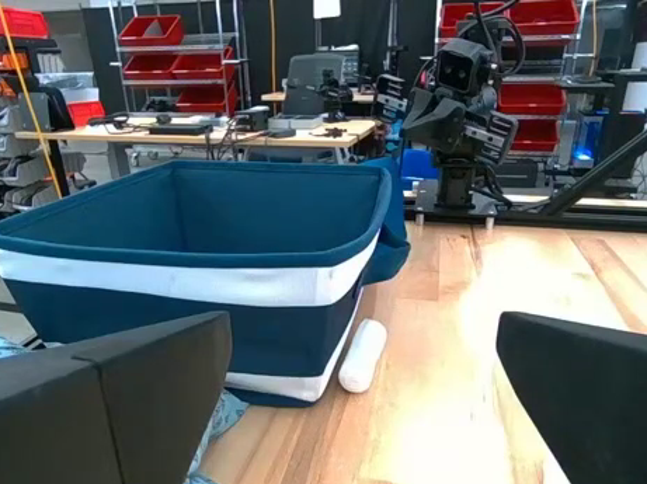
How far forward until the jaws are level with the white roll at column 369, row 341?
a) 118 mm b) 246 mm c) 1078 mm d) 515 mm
b
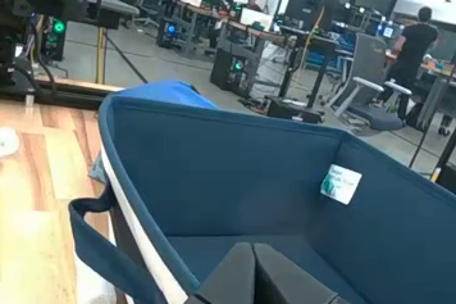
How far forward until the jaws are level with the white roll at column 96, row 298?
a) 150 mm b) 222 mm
a
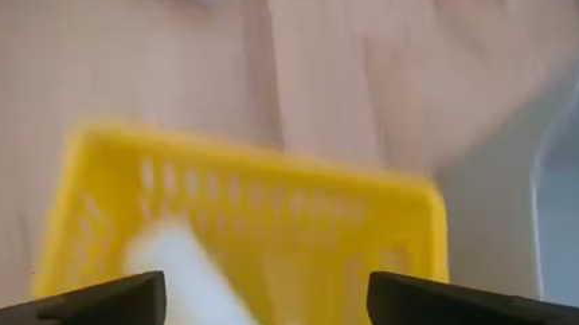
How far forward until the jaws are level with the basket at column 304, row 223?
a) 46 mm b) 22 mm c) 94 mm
a
